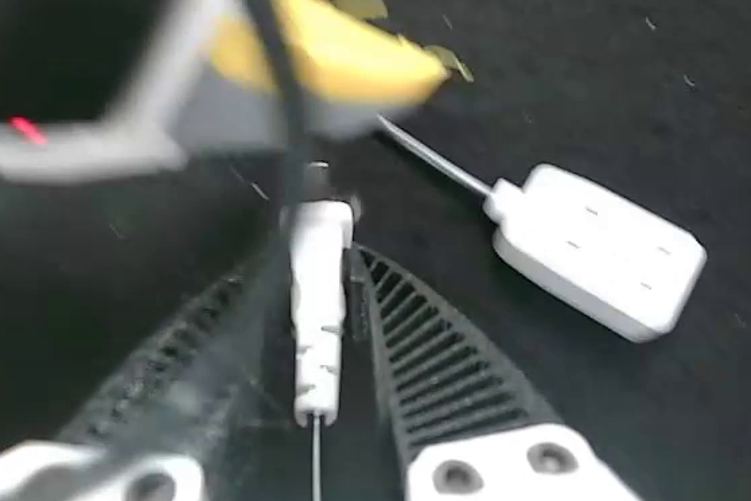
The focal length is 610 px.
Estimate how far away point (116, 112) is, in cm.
9.6
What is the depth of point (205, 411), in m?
0.084
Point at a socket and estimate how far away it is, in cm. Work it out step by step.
Position in the image: (600, 248)
Endpoints: (506, 261), (555, 167)
Size in the image = √((555 − 506)² + (261 − 167)²) = 106 px
Physical size ≈ 3.1 cm
Depth = focal length × physical size ÷ size in the image = 610 × 3.1 ÷ 106 = 17.8 cm
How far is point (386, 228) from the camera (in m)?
0.188
